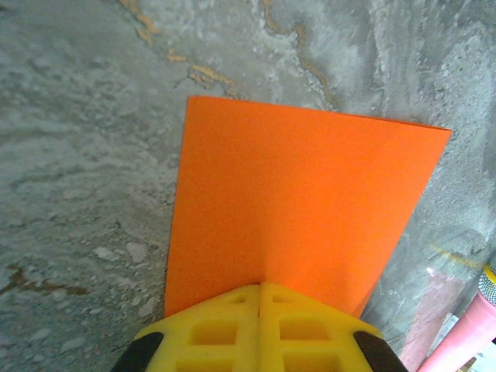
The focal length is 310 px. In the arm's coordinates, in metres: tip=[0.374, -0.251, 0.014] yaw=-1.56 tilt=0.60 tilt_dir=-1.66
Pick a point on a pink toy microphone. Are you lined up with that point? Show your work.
Pink toy microphone: at (465, 341)
Where the gripper would land if lowered straight down: (255, 299)
Error right in the image ~ 0.243 m
Error up in the image ~ -0.205 m
Image right, in the arm's axes = (cos(yaw), sin(yaw)) = (cos(-1.56), sin(-1.56)) = (0.011, -1.000)
Image up, in the arm's axes = (-sin(yaw), cos(yaw)) = (1.000, 0.011)
Move = error right * image right + error up * image up = 0.243 * (0.011, -1.000) + (-0.205) * (1.000, 0.011) = (-0.202, -0.245) m
New position = tip + move = (0.374, -0.251) + (-0.202, -0.245) = (0.172, -0.496) m
Distance to move = sqrt((-0.202)**2 + (-0.245)**2) = 0.318 m
Lined up (within 0.02 m)? 0.318 >= 0.02, so no
